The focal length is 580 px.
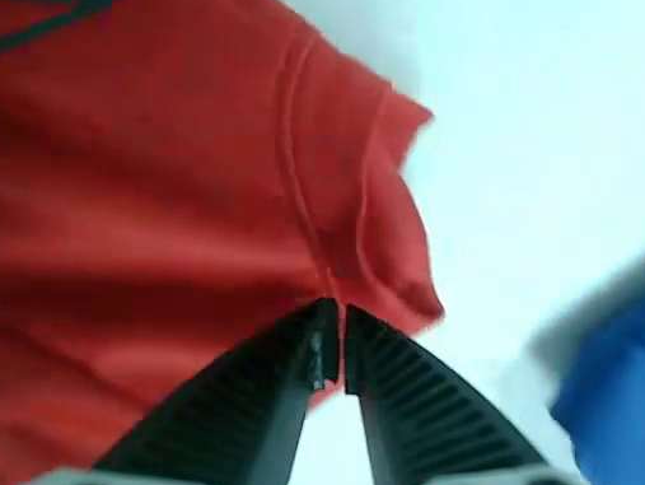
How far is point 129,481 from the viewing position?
77mm

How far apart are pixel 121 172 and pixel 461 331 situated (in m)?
0.099

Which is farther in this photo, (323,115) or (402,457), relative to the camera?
(323,115)

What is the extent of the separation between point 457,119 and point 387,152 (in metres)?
0.019

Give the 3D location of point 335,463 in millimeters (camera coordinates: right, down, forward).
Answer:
(4, 70, 184)

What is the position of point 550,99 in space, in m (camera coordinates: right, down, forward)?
(0.055, -0.034, 0.136)

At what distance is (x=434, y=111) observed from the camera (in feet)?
0.452

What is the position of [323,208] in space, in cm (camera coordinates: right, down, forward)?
(0.0, -0.8, 14.1)

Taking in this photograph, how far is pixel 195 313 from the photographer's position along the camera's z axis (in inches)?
6.03

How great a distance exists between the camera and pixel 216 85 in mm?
131

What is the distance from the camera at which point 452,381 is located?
102 mm

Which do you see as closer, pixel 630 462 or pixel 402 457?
pixel 402 457

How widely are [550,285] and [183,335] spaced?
0.326ft

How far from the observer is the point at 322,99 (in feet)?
0.440

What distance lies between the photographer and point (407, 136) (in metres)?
0.138

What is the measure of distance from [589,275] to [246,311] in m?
0.093

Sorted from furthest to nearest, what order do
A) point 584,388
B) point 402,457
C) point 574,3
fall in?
point 584,388
point 574,3
point 402,457

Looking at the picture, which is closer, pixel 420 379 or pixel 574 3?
pixel 420 379

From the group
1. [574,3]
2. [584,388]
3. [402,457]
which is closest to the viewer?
[402,457]

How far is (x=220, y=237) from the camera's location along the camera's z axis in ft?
0.471

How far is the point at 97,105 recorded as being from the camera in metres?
0.132

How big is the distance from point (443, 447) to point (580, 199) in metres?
0.087
